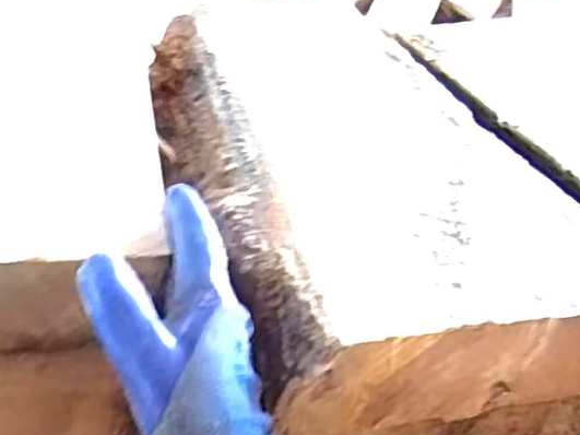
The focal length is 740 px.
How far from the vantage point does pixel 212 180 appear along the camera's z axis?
0.552 meters

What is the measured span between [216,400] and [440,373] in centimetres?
14.0

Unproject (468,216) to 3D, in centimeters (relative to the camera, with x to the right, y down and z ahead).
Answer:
(11.9, -0.1, 50.5)

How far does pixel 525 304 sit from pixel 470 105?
268 mm

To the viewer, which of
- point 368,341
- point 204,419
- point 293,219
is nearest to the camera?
point 204,419

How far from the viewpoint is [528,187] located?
545 mm

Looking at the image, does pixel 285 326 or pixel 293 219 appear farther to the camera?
pixel 293 219

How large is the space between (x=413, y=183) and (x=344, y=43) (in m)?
0.255

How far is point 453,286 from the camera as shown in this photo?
445mm

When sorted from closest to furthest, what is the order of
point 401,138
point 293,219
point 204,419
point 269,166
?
1. point 204,419
2. point 293,219
3. point 269,166
4. point 401,138

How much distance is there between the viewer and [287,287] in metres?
0.429

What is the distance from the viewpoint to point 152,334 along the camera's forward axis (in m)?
0.364

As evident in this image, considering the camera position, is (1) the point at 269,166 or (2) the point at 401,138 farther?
(2) the point at 401,138

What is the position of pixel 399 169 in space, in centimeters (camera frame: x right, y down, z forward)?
(8.0, -3.5, 55.4)

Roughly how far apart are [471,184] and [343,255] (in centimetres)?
13.6

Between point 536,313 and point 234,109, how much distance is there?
0.281m

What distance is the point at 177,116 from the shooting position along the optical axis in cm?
67.5

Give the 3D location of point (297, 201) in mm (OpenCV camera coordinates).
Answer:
(5, -11, 496)

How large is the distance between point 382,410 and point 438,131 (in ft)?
0.822

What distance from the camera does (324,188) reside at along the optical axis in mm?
517

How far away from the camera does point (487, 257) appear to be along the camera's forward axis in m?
0.471

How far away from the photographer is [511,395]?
1.522ft

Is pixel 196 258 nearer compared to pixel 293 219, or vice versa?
pixel 196 258
